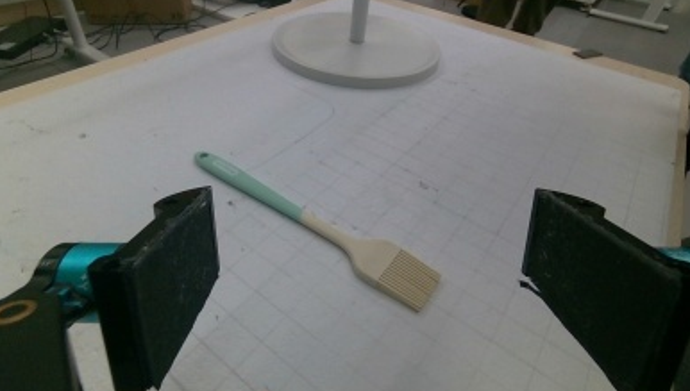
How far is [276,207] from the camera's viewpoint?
0.269 metres

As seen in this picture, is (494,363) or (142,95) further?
(142,95)

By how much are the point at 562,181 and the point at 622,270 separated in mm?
288

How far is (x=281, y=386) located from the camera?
18.6 cm

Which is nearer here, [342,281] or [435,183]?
[342,281]

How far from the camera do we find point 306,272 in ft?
0.774

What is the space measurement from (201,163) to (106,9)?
6.989 feet

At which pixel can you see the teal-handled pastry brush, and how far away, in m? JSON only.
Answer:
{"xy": [329, 234], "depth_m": 0.254}

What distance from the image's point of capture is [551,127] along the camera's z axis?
389mm

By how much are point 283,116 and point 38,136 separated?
0.203m

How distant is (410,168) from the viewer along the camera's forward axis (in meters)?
0.319

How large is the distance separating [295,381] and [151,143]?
229mm

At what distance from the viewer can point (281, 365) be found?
19.4 cm

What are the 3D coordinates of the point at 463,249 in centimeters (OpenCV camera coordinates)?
(7.9, 3.6, 26.1)

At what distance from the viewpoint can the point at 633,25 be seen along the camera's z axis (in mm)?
2575

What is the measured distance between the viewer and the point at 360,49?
0.460 meters

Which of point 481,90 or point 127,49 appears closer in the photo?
point 481,90

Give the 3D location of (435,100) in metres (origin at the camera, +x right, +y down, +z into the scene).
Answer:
(0.094, -0.099, 0.407)
